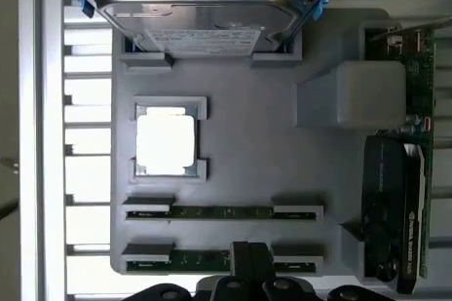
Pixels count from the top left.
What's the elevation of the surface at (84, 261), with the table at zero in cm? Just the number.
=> 0.0
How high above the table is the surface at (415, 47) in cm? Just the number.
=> 7.6
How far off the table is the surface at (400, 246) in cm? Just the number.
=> 7.5
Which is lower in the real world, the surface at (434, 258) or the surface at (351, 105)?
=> surface at (434, 258)
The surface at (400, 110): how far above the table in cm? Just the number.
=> 14.5
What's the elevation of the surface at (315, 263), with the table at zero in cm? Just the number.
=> 2.6
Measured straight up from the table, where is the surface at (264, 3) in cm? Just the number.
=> 14.7
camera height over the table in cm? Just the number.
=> 30.4
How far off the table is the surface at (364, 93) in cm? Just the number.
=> 14.4
